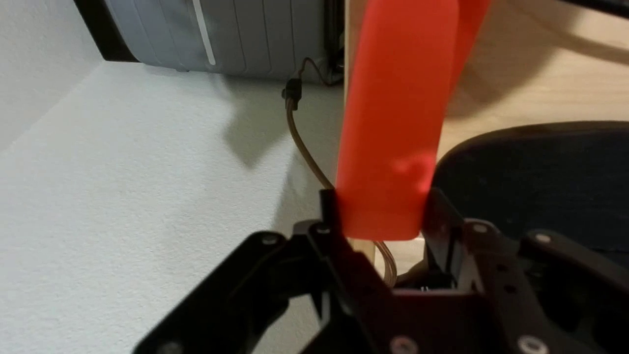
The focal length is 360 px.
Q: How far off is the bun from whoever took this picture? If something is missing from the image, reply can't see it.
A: can't see it
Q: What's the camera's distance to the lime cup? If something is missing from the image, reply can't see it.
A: can't see it
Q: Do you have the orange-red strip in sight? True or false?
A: true
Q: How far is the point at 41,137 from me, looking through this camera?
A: approximately 0.794 metres
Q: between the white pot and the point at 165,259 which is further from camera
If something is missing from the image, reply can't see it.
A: can't see it
